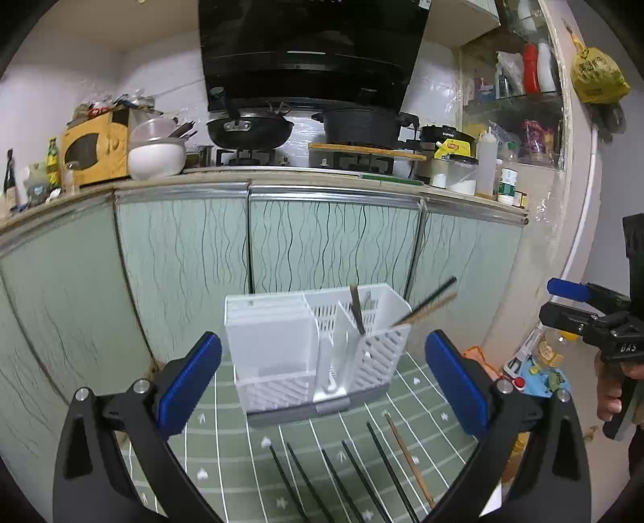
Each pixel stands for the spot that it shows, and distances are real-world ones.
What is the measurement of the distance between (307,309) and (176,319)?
62.9 cm

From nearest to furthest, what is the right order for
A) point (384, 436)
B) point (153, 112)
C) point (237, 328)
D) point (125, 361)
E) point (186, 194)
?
1. point (237, 328)
2. point (384, 436)
3. point (186, 194)
4. point (125, 361)
5. point (153, 112)

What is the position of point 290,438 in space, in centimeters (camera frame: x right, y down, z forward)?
(-4.5, 25.0, 29.6)

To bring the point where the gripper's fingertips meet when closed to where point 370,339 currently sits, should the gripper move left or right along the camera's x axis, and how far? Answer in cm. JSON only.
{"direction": "right", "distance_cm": 6.1}

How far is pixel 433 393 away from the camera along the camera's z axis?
384 mm

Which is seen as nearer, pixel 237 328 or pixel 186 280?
pixel 237 328

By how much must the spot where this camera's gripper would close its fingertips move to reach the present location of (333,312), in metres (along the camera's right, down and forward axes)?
(0.018, 0.034, 0.234)

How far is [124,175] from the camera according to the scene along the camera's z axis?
2.171 feet

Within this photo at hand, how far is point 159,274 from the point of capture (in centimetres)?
63.7

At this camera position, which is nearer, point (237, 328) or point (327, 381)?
point (237, 328)

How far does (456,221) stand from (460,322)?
375 mm

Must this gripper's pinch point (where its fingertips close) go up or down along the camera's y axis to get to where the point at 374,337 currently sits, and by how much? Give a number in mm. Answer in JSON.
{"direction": "down", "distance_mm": 55}

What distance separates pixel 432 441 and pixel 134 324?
3.045 feet

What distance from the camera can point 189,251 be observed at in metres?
0.617

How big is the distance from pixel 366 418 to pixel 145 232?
72.0cm

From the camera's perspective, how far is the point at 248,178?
1.854 feet

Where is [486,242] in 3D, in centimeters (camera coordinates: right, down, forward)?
(51.7, -7.5, 64.9)

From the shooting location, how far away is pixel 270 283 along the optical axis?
673mm

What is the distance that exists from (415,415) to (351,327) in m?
0.220

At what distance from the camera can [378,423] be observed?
0.328 m

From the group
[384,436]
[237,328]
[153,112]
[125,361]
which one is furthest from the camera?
[153,112]

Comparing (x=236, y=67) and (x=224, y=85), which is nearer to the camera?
(x=236, y=67)

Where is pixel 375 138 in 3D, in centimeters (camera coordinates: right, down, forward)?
(17.9, -42.6, 73.6)

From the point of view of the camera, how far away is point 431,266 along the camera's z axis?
0.664 meters

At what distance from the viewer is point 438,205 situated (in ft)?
1.957

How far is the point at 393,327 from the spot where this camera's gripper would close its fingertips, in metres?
0.211

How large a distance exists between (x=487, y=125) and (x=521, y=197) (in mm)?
463
